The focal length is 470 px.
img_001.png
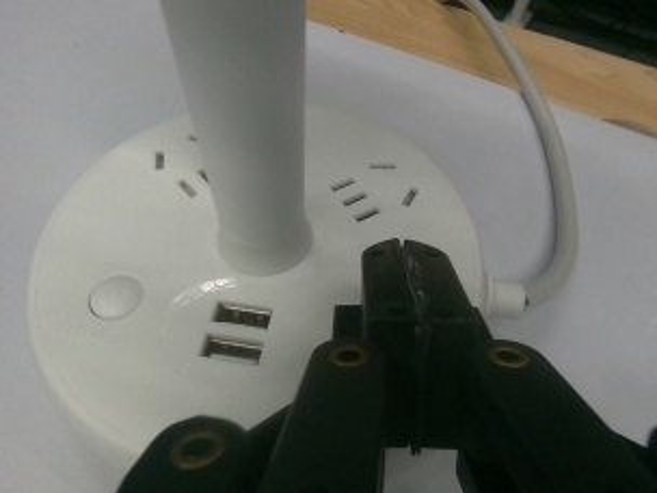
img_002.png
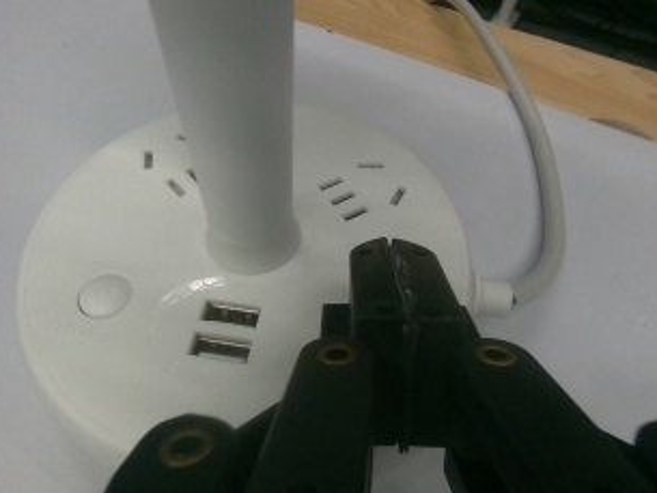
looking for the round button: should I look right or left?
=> left
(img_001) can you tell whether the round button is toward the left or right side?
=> left
